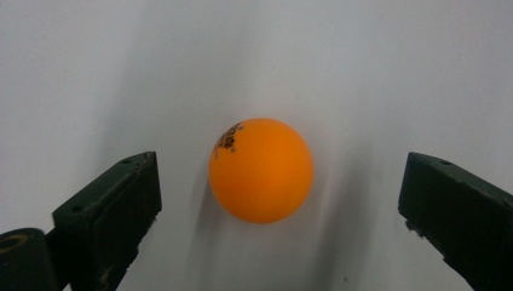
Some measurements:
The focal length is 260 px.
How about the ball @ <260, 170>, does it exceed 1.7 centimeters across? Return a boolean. true
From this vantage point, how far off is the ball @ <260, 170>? 8.8 centimeters
